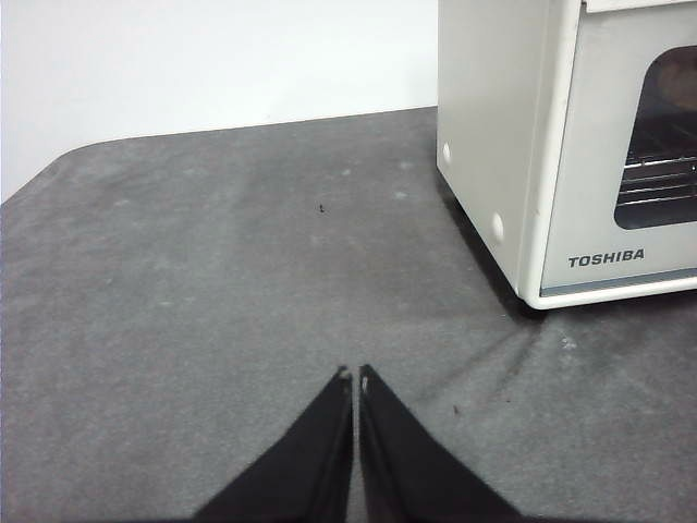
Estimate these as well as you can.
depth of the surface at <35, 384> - 297 millimeters
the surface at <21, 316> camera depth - 357 millimeters
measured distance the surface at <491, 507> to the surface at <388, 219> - 373 millimeters
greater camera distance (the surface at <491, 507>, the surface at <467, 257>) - The surface at <467, 257>
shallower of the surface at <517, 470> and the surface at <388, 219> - The surface at <517, 470>
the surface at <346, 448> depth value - 96 millimeters
